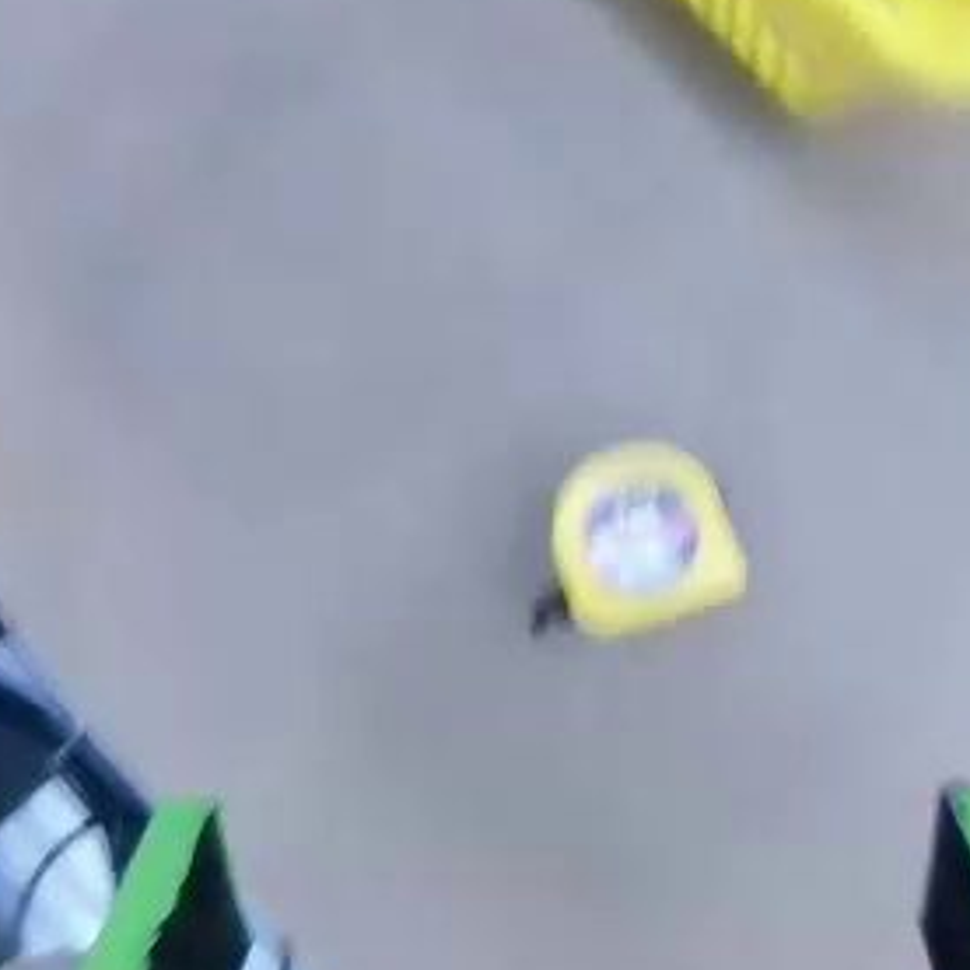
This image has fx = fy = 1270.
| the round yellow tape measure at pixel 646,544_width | 2.4 inches |
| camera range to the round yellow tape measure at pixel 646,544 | 16.6 inches |
